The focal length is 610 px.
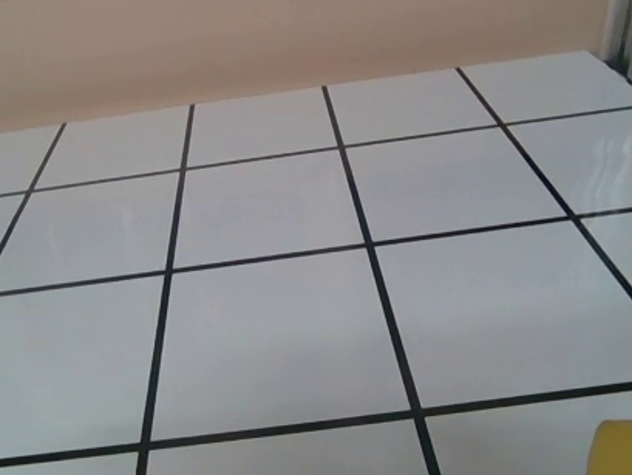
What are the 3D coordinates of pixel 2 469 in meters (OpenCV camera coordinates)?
(-0.116, 0.086, 0.216)

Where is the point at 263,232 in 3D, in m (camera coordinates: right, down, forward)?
(-0.028, -0.002, 0.319)

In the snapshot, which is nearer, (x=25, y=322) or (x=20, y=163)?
(x=25, y=322)

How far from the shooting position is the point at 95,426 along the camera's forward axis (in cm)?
22.8

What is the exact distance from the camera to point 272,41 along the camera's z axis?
1.526ft

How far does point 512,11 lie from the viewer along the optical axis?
1.543ft

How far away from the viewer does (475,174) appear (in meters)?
0.345

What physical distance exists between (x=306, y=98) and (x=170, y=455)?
0.294 metres

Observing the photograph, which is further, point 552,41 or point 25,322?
point 552,41

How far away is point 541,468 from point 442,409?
3.7 centimetres

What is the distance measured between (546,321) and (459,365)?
44mm

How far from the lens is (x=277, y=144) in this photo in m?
0.393

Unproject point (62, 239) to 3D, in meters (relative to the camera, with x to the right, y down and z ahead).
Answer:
(-0.142, 0.001, 0.332)

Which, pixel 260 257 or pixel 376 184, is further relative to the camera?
pixel 376 184

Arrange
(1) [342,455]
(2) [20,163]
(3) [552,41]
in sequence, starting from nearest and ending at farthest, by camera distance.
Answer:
1. (1) [342,455]
2. (2) [20,163]
3. (3) [552,41]

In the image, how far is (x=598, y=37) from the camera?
48.8 cm

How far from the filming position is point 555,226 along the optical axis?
0.993 ft

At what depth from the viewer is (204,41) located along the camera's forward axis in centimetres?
46.1

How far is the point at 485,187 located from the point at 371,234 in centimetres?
7.2

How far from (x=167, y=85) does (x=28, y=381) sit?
0.288 meters

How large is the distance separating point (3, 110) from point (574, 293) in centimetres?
43.3

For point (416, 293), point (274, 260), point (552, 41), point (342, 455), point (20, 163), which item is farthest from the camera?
point (552, 41)

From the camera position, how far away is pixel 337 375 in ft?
0.786
